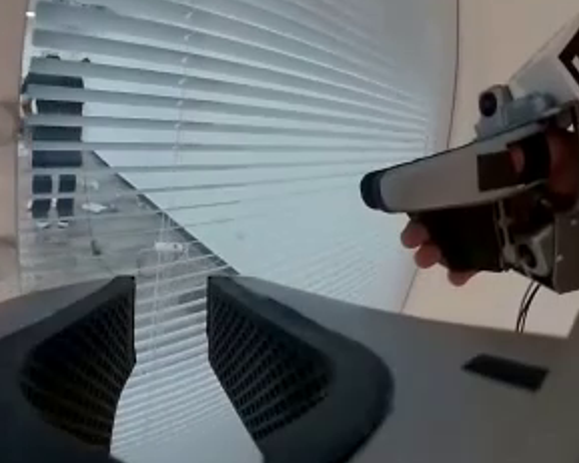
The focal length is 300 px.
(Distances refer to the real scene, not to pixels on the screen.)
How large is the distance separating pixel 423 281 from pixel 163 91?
1175 mm

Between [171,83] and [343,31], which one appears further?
[343,31]

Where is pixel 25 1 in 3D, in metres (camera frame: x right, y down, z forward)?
(-0.174, -0.153, 0.111)

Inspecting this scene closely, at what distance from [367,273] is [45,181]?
75.1 cm

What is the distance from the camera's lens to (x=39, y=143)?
177mm

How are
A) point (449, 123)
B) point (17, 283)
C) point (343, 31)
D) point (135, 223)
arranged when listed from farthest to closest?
point (449, 123) > point (343, 31) > point (135, 223) > point (17, 283)

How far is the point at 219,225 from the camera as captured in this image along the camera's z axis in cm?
36.8

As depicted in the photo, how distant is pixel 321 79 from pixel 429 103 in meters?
0.524

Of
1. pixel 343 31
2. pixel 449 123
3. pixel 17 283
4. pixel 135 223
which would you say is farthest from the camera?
pixel 449 123

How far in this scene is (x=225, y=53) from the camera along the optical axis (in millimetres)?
281

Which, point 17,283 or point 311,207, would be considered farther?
point 311,207

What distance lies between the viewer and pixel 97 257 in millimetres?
263

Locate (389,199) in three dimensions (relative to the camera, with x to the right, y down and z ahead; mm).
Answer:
(56, -16, 179)

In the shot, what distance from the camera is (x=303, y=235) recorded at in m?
0.518

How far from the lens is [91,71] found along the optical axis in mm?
189

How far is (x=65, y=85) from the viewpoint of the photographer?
17.6 cm

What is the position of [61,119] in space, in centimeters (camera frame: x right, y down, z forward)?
(-18.2, -8.3, 18.5)

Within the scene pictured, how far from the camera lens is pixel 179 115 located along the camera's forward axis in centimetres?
27.1

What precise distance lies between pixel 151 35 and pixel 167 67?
0.117ft

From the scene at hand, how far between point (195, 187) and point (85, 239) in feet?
0.424

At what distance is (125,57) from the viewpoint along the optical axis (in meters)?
0.206

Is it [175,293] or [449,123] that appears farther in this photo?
[449,123]

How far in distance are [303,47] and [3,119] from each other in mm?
365
